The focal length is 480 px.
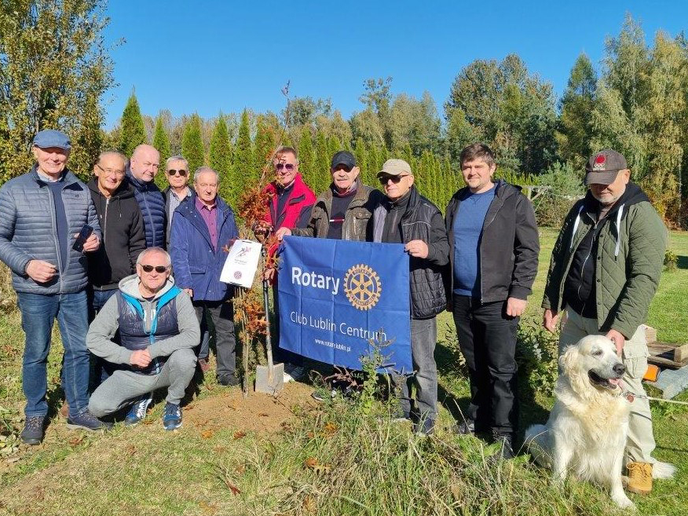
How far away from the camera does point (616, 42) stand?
115 ft

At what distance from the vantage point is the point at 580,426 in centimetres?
315

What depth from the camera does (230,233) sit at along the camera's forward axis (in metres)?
5.20

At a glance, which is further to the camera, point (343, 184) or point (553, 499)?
point (343, 184)

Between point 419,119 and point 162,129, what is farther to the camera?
point 419,119

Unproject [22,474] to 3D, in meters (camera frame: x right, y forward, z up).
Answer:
(-2.45, 3.65, -1.65)

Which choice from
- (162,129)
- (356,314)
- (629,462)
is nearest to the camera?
(629,462)

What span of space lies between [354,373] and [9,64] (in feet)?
29.9

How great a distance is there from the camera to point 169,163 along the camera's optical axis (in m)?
5.45

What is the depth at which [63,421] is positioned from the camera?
447cm

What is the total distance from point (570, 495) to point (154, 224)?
4.40 meters

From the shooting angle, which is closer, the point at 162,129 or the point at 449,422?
the point at 449,422

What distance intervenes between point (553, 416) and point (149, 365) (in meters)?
3.43

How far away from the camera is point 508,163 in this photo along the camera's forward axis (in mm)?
45223

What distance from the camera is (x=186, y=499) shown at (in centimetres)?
335

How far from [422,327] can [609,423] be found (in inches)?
59.0

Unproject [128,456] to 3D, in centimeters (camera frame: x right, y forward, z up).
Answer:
(-174, 389, -160)

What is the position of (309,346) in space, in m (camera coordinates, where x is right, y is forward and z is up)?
(-0.34, 4.73, -0.87)

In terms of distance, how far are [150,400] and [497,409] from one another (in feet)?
10.5

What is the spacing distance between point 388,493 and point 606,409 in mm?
1484

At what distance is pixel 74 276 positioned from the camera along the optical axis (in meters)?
4.02

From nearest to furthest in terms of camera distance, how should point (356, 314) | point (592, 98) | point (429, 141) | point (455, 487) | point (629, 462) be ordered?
point (455, 487)
point (629, 462)
point (356, 314)
point (592, 98)
point (429, 141)

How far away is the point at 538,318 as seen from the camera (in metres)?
7.79
